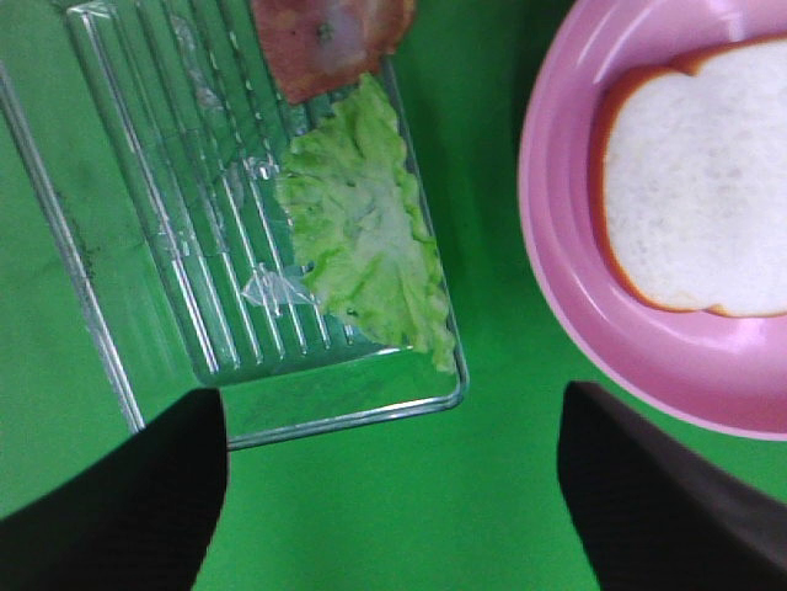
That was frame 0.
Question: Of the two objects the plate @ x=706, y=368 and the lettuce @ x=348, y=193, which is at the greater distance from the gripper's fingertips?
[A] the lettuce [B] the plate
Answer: B

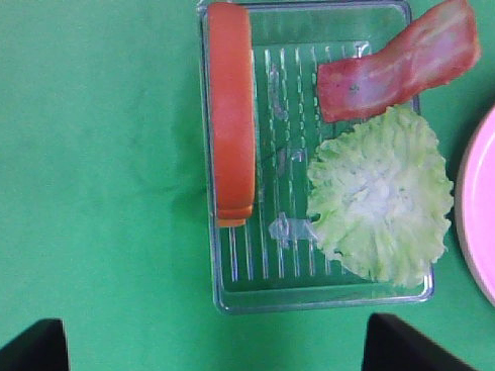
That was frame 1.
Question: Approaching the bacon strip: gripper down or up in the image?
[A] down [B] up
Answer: B

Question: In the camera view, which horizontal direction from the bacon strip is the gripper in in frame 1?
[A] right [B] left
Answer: B

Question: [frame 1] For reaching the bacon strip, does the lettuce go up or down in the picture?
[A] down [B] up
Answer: B

